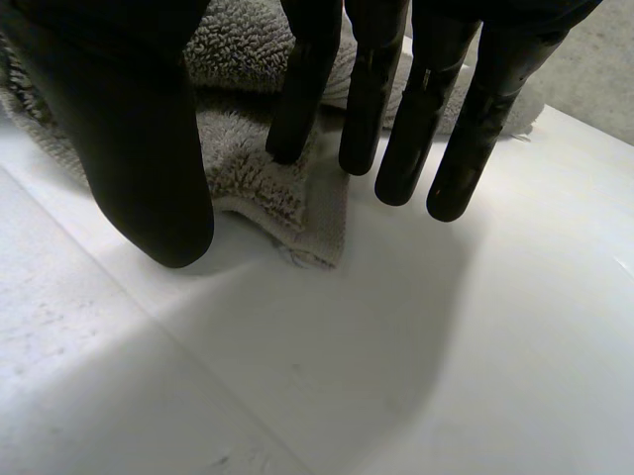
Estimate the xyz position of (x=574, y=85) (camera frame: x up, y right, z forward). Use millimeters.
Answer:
(179, 314, 465)

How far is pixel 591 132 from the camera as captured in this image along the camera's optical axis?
1.461 ft

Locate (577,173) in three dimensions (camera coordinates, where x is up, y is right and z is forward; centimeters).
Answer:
(4.9, 21.3, 31.3)

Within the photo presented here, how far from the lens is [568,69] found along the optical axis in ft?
1.52

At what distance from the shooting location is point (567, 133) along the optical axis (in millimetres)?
407

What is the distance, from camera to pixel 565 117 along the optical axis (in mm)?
463

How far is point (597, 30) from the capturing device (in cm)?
43.5

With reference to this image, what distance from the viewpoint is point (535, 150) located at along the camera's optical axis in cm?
32.6

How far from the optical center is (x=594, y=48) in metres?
0.44

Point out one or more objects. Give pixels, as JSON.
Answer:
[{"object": "towel", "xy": [267, 178]}]

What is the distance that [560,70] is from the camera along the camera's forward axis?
0.47m
